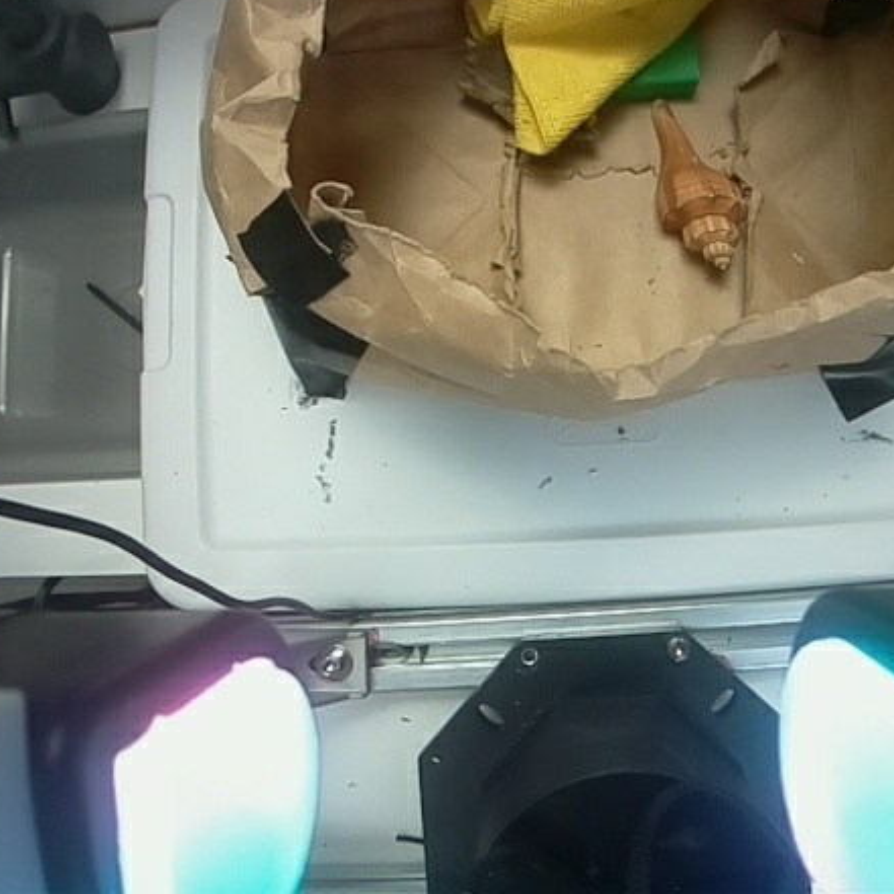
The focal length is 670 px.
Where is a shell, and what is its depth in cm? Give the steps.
Position in the image: (700, 203)
Endpoints: (659, 213), (711, 168)
Span in pixels = √((711 − 659)² + (213 − 168)²) = 69 px
True span ≈ 2.8 cm
Depth = focal length × true span ÷ span in pixels = 670 × 2.8 ÷ 69 = 27.2 cm
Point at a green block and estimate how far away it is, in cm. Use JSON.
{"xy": [667, 78], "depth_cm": 29.1}
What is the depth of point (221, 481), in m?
0.296
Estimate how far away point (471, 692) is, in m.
0.287
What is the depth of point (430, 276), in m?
0.167
